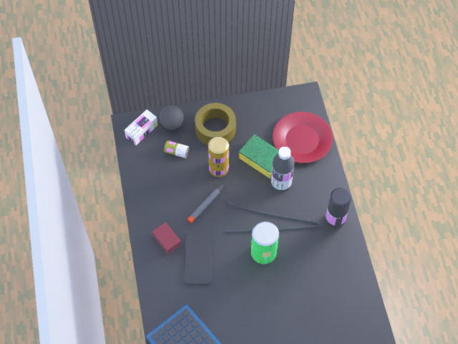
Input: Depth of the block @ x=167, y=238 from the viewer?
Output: 2.20 m
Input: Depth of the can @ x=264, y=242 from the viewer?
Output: 2.09 m
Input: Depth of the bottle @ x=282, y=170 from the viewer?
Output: 2.20 m
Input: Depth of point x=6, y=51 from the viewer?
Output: 3.69 m
